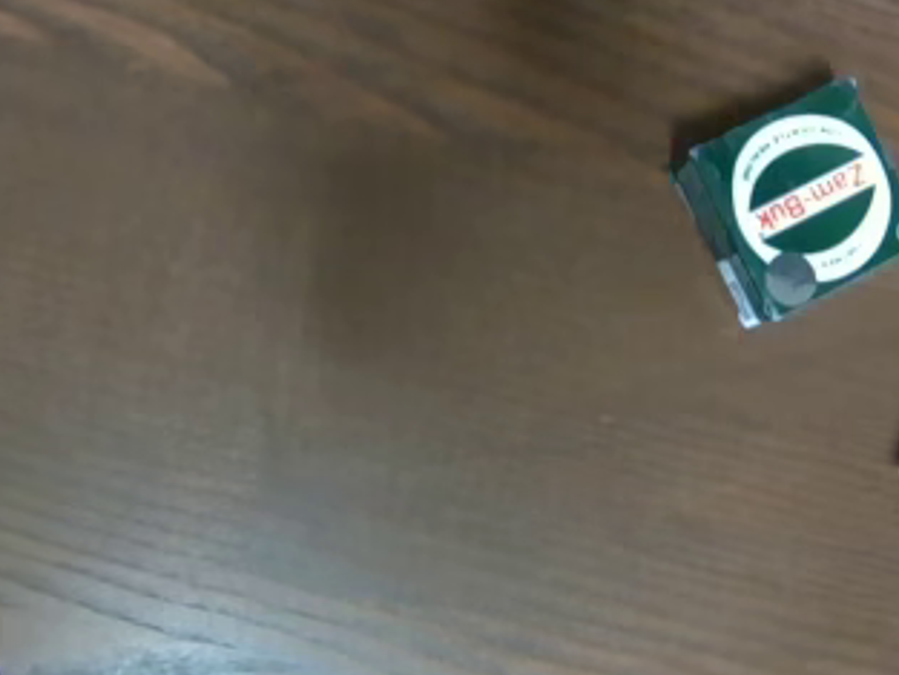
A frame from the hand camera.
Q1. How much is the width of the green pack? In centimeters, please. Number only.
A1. 6.5

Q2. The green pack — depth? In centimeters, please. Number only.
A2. 30.4

